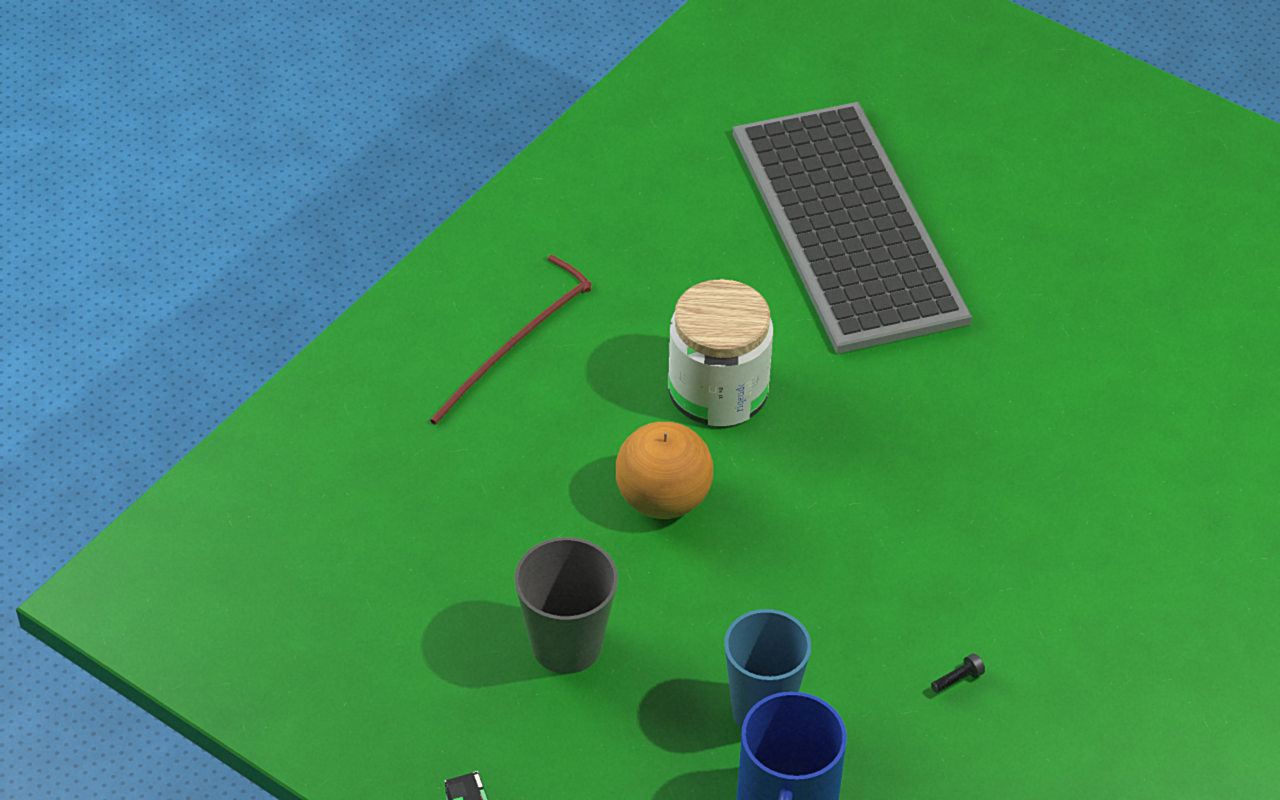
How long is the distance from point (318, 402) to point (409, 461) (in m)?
0.108

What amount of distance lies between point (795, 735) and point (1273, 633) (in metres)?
0.429

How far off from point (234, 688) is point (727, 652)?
40.7cm

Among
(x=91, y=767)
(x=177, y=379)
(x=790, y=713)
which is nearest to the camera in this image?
(x=790, y=713)

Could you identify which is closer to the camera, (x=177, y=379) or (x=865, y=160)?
(x=865, y=160)

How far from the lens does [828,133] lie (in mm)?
2578

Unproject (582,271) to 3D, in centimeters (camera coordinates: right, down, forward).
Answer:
(-5.3, -11.9, 247.0)

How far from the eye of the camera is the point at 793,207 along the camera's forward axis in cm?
250.6

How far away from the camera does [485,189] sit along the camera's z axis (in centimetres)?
254.0

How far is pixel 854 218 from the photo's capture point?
249.7cm

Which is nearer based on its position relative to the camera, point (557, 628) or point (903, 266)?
point (557, 628)

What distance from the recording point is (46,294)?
3.275 m

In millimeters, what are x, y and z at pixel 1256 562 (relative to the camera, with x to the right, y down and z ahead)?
(523, 138, 2255)

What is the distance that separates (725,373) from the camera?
2288mm

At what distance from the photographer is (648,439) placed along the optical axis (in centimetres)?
223.8

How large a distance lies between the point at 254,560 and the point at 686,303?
0.430 metres

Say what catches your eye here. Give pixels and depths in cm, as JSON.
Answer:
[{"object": "jar", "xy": [720, 353], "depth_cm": 227.3}, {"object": "bolt", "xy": [958, 674], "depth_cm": 215.8}]

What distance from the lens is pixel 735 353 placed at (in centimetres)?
227.5
